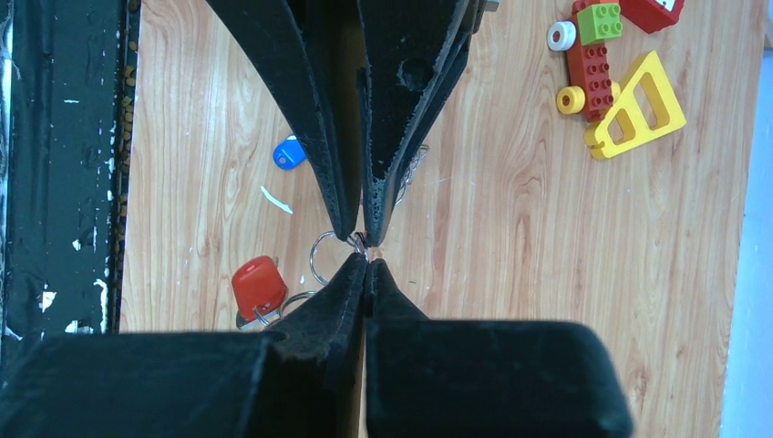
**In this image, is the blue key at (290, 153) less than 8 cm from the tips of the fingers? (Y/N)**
N.

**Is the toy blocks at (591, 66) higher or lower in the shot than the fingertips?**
Higher.

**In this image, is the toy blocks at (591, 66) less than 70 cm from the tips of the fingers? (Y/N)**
Y.

